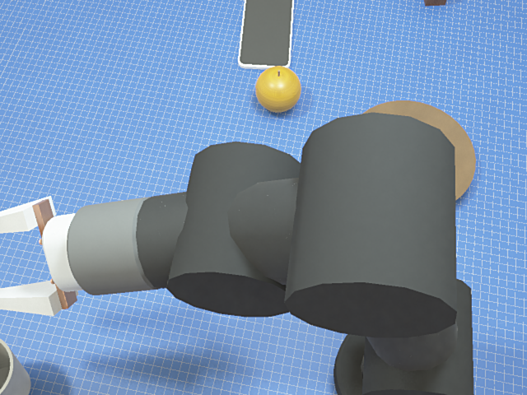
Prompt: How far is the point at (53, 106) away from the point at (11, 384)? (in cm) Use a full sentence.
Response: The real-world distance between the point at (53, 106) and the point at (11, 384) is approximately 39.9 cm.

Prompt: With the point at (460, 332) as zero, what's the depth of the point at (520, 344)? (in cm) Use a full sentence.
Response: Along the viewing axis, the point at (520, 344) lies beyond the point at (460, 332) by 17.9 cm.

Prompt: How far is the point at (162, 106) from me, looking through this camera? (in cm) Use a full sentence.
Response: The distance between the lens and the point at (162, 106) is 87.4 cm.

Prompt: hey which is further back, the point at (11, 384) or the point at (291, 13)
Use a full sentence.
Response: Of the point at (11, 384) and the point at (291, 13), the more distant from the viewpoint is the point at (291, 13).

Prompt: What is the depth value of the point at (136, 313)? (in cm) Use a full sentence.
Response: The point at (136, 313) appears at a camera distance of 73.8 cm.

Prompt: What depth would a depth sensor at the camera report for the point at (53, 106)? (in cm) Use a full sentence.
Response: The point at (53, 106) has a depth from the camera of 87.3 cm.

